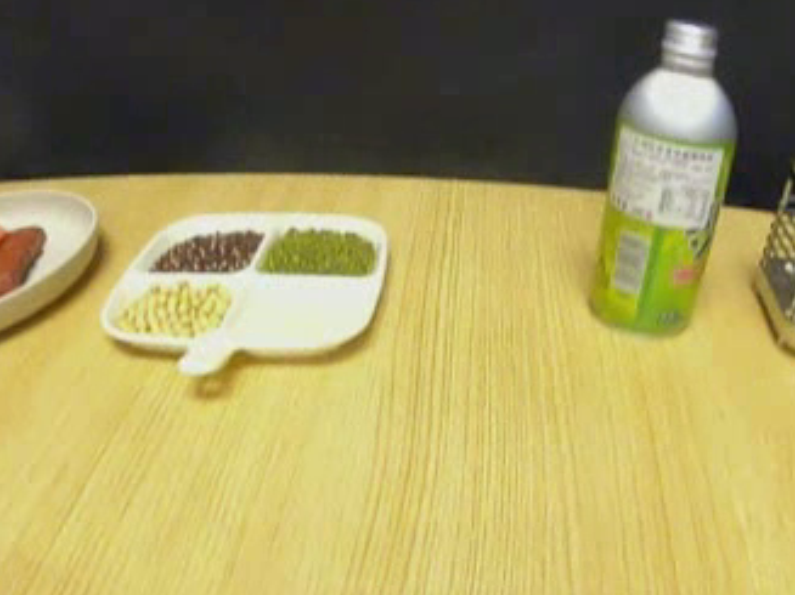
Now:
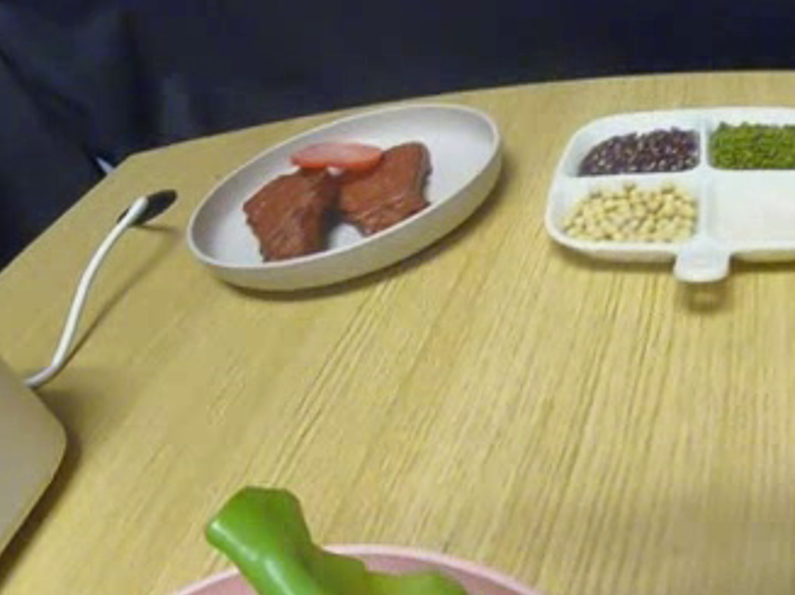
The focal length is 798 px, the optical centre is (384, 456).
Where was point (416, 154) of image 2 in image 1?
[32, 237]
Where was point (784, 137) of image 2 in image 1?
[337, 243]
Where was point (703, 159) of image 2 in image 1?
[256, 262]
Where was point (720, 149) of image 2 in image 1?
[275, 253]
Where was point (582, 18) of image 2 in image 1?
[224, 115]
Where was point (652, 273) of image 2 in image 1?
[174, 362]
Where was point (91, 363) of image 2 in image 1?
out of view
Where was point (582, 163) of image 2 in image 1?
[157, 260]
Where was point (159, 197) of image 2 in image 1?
out of view
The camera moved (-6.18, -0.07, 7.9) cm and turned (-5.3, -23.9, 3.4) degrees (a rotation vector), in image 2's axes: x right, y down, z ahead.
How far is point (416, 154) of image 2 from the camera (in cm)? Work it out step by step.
In image 1: (32, 237)
Lens distortion: too large to triangulate
Depth by eye ≈ 48.4 cm
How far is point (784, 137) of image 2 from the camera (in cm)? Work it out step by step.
In image 1: (337, 243)
Lens distortion: too large to triangulate
Depth by eye ≈ 36.1 cm
